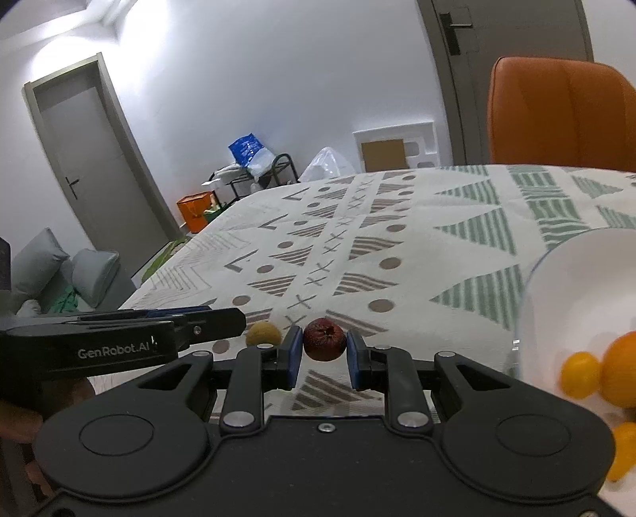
> Roughly how much farther back than the dark red fruit near (324, 339) is the yellow fruit near (262, 333)? Use centimeters.
7.4 cm
> Next, the distance between the dark red fruit near (324, 339) and the white bowl near (557, 259). Use centimeters.
14.9 cm
> Is pixel (173, 40) less than 300 cm away from where the picture was taken? (yes/no)
Yes
> hey which is further back, the white bowl near (557, 259) or pixel (291, 59)
Pixel (291, 59)
> the depth at pixel (301, 177)? Use centimeters.
162.1 cm
> Range to pixel (547, 342)? Use centimeters.
11.9 cm
> What's the as-the-crow-flies distance from pixel (212, 223) to the yellow fruit near (262, 333)? Use centimeters.
33.4 cm
